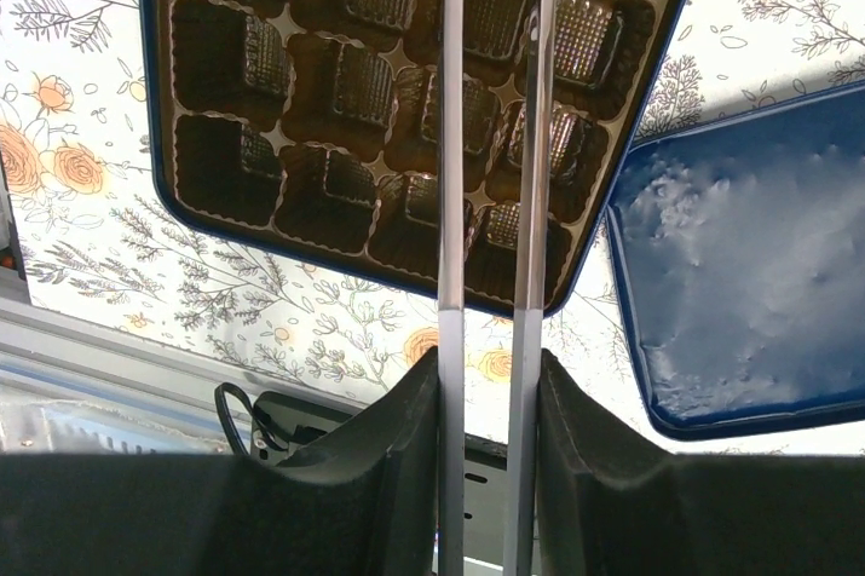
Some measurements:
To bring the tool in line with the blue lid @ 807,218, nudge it right.
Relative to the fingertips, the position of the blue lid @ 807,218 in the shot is higher.
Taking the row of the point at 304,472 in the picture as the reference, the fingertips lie above it.
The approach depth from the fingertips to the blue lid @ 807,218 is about 4.2 inches.
